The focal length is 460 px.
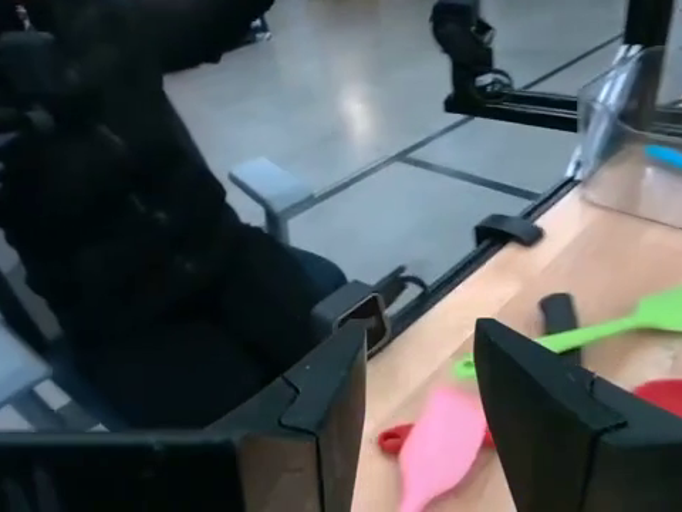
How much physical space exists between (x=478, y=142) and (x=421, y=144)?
0.337 m

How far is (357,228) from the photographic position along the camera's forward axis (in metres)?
2.110

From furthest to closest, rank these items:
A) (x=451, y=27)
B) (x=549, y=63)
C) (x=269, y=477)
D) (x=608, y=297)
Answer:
(x=549, y=63) > (x=451, y=27) > (x=608, y=297) > (x=269, y=477)

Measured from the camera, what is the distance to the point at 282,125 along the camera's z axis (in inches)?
138.23

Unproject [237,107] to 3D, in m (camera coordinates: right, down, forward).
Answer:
(-0.892, -1.301, 4.073)

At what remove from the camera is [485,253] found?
1.355ft

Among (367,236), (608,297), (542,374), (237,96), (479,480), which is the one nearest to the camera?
(542,374)

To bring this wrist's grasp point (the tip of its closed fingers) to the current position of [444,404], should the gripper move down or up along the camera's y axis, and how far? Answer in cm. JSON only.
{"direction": "down", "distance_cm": 7.1}

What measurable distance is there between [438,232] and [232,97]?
10.140 feet

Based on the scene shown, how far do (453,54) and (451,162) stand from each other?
6.211 ft

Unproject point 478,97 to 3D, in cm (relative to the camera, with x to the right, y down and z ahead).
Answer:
(20.1, -23.2, 65.4)

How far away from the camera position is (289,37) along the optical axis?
5.611 metres

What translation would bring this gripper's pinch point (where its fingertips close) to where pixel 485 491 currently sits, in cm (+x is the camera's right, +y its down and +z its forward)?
(6.1, 11.0, 13.6)

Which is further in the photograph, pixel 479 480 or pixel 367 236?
pixel 367 236

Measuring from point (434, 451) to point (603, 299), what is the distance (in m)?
0.185

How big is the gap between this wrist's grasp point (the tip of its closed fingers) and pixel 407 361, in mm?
232

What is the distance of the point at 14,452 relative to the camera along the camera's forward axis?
0.119 feet

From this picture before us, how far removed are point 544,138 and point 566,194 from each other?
2269 mm

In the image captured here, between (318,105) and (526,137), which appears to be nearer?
(526,137)

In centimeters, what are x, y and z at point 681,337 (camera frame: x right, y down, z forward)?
(23.1, 5.5, 29.0)

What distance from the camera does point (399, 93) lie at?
3.543 metres

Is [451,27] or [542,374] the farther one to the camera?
[451,27]

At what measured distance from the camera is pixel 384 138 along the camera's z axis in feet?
9.541

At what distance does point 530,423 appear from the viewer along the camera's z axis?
0.238ft

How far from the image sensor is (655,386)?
254 millimetres

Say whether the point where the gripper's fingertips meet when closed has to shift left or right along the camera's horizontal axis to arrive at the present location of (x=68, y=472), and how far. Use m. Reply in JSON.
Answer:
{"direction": "left", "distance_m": 0.040}

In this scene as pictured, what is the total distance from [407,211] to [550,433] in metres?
2.103
